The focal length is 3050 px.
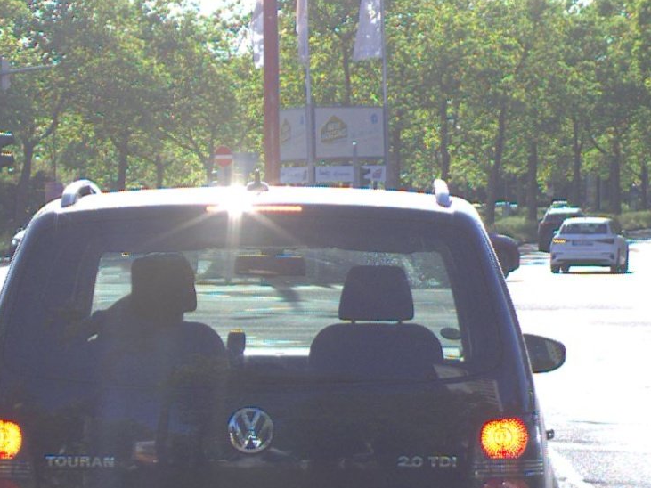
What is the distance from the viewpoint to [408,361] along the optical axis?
7991mm

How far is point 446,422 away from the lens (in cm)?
799

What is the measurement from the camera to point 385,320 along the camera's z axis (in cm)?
808

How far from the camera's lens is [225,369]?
9.75 meters

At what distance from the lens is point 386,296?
815 centimetres

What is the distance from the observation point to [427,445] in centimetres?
803

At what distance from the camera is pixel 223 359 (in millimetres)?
9888
